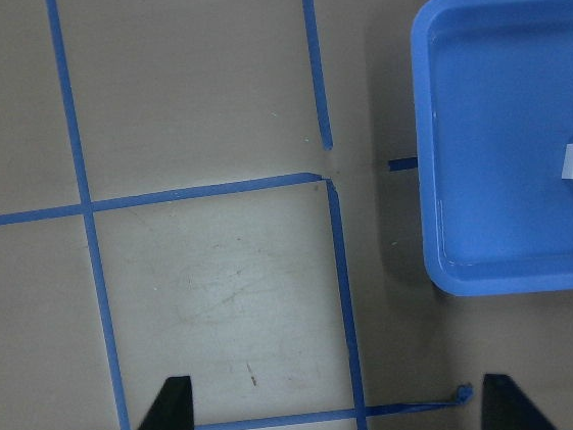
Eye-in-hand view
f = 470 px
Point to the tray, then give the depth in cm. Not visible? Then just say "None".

x=425, y=169, 41.0 centimetres

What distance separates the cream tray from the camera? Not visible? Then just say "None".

None

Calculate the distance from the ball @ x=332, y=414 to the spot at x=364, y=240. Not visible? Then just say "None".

None

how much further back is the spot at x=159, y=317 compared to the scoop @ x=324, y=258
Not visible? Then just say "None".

None

